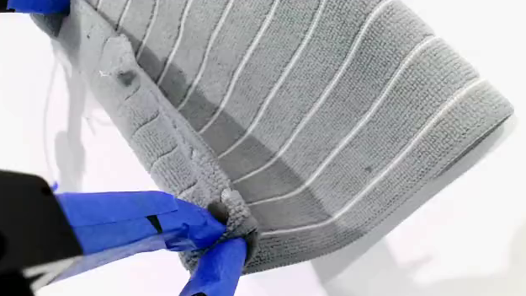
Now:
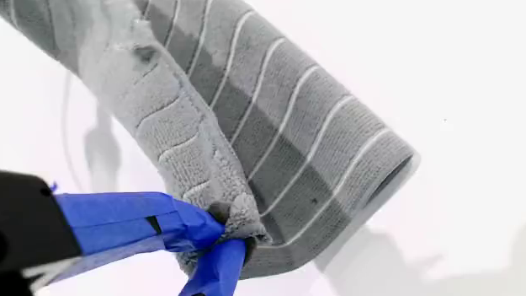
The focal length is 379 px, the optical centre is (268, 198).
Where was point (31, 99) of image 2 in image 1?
[39, 44]
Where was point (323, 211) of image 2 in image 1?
[378, 182]
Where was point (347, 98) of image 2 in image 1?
[430, 39]
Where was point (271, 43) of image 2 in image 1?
out of view
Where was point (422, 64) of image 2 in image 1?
[515, 10]
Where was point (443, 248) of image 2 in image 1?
[519, 233]
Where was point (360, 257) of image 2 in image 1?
[415, 239]
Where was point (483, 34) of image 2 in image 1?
out of view
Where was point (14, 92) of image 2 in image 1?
[21, 36]
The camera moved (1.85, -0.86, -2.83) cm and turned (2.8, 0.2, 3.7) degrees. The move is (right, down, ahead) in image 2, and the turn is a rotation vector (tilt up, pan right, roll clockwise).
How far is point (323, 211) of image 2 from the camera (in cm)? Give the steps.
Match in image 1: (378, 182)
Lens distortion: small
With the camera's turn undone = (378, 182) rotated by (-2.8, -0.2, -3.7) degrees = (376, 194)
Shift in x = 376 - 323 = 53 px
Pixels from centre = 376 - 268 = 108 px
Depth = (focal length * move right - pixels from centre * move ahead) / shift = (379 * 1.85 - 108 * (-2.83)) / 53 = (701.15 - (-305.64)) / 53 = 1006.79 / 53 = 19.0 cm
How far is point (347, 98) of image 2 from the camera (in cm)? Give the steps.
Match in image 1: (430, 39)
Lens distortion: small
With the camera's turn undone = (430, 39) rotated by (-2.8, -0.2, -3.7) degrees = (416, 51)
Shift in x = 416 - 347 = 69 px
Pixels from centre = 416 - 268 = 148 px
Depth = (focal length * move right - pixels from centre * move ahead) / shift = (379 * 1.85 - 148 * (-2.83)) / 69 = (701.15 - (-418.84)) / 69 = 1119.99 / 69 = 16.2 cm
